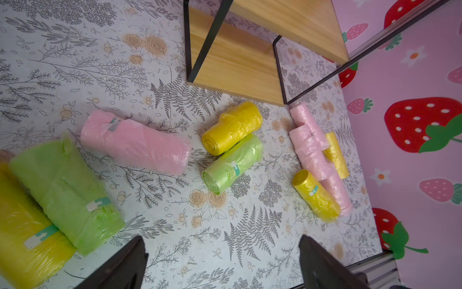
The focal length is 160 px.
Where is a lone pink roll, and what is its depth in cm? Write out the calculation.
Pixel: (135, 142)
Opposite edges: (128, 165), (142, 124)
Apparent span = √((142 − 128)² + (165 − 124)²) = 43 px
Real span ≈ 6.0 cm
Depth = focal length × real span ÷ apparent span = 160 × 6.0 ÷ 43 = 22.3 cm
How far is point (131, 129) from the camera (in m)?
0.225
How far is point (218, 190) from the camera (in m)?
0.284
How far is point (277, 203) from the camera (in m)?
0.375
